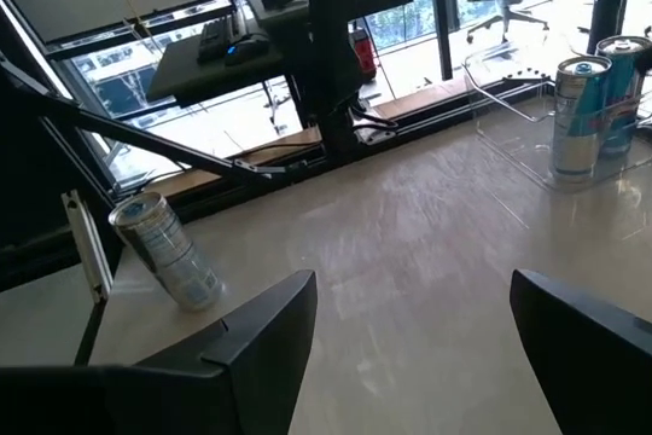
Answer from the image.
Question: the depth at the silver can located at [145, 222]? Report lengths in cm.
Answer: The camera is 36.9 cm from the silver can located at [145, 222].

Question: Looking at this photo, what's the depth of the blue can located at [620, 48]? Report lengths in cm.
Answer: Somewhere near 42.4 cm.

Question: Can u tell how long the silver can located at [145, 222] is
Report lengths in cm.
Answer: Probably 14.0 cm.

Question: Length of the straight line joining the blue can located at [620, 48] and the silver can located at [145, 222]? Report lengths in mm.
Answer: Around 524 mm.

